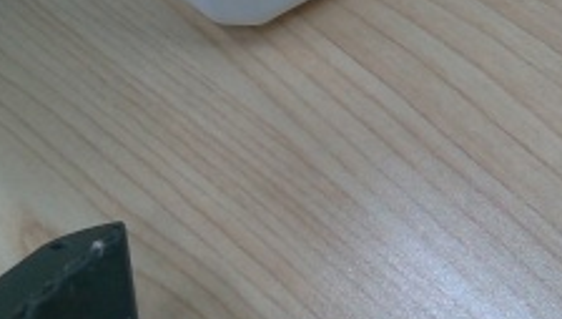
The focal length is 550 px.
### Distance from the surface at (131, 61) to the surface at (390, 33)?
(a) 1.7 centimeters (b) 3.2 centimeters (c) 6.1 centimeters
c

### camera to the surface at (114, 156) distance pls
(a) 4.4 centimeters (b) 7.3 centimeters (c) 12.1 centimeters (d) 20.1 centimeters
c

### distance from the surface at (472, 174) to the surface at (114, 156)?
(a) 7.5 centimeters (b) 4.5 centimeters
a

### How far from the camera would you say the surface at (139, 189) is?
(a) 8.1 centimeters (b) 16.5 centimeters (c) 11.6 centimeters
c

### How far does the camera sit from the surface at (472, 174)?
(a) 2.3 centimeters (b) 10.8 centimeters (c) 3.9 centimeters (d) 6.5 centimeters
b

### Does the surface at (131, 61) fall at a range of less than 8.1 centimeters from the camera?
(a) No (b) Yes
a

